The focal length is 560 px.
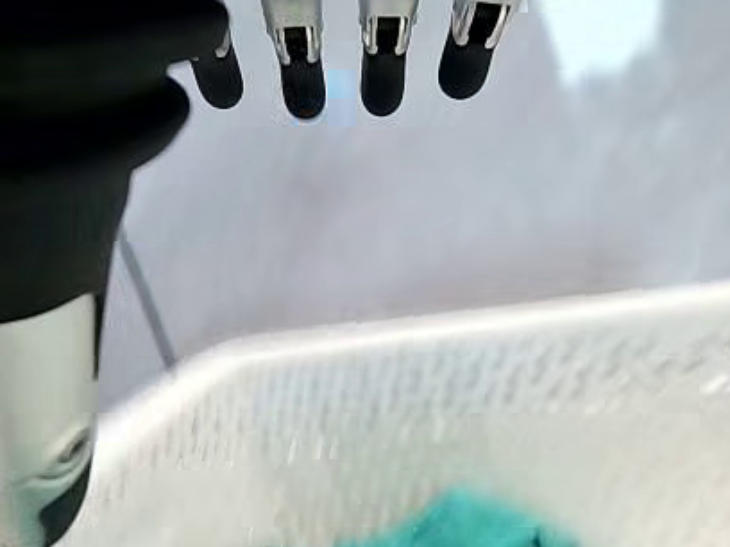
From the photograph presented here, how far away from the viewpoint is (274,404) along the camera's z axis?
30.6cm

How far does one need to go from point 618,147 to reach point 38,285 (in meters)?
0.440

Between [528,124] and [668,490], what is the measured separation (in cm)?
27.2

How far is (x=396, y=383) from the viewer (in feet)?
0.918

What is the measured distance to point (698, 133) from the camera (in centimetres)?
41.3

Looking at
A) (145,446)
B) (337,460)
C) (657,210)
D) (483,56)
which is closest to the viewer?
(483,56)

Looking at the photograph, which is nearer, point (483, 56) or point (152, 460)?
point (483, 56)

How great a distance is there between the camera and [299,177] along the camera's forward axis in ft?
1.584

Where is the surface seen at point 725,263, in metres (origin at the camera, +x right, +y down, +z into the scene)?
(0.261, -0.008, 0.430)

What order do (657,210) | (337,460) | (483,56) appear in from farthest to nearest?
(657,210) → (337,460) → (483,56)

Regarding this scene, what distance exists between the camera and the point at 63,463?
0.081 metres

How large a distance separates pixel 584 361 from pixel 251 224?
1.086 ft

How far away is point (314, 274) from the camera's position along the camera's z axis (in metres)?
0.506

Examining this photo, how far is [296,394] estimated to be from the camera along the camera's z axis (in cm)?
30.3

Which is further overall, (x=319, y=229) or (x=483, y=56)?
(x=319, y=229)

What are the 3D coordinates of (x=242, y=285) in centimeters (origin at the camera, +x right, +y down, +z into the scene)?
(-11.5, 1.1, 52.2)

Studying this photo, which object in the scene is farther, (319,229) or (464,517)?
(319,229)

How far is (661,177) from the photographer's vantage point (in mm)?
426

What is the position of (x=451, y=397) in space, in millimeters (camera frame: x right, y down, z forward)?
(40, 58, 272)

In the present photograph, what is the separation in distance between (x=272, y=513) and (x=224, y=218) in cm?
27.7

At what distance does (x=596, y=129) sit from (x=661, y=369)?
0.240 meters

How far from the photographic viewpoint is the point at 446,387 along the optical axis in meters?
0.271
